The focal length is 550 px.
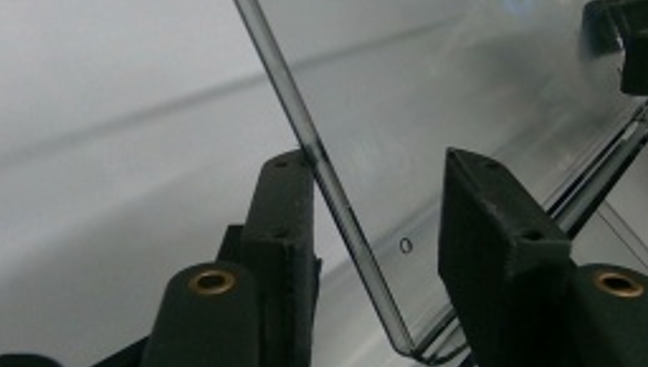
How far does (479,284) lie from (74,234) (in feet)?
0.305

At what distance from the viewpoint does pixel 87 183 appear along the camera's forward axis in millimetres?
136

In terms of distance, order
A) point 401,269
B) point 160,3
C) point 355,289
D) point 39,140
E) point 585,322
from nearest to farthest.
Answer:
point 585,322 < point 401,269 < point 39,140 < point 355,289 < point 160,3

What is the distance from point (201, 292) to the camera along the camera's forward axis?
68 mm

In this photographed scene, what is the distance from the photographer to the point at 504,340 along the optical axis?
2.97 inches

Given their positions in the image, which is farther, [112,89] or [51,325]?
[112,89]

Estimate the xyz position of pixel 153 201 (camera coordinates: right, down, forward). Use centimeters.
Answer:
(-4.4, 0.4, 14.2)

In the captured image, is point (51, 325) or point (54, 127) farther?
point (54, 127)

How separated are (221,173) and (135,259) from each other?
3.6 cm

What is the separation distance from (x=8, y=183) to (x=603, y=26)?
220 mm

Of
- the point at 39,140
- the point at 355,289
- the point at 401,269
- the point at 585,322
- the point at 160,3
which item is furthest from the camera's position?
the point at 160,3

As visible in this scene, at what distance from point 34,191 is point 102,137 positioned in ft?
0.075

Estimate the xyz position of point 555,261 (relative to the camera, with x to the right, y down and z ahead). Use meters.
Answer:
(0.030, 0.010, 0.071)

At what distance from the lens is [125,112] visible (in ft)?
0.498

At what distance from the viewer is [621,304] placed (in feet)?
0.208

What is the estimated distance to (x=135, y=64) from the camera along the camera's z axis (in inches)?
6.39

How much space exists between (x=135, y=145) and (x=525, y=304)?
0.111 meters

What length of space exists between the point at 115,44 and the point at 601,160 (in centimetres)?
15.4

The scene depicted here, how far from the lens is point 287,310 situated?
0.258 ft

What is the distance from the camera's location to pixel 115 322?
4.81 inches

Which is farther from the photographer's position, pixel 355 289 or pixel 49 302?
pixel 355 289

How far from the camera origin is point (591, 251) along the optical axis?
219mm

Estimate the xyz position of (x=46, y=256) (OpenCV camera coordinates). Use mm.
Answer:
(-61, 16, 122)
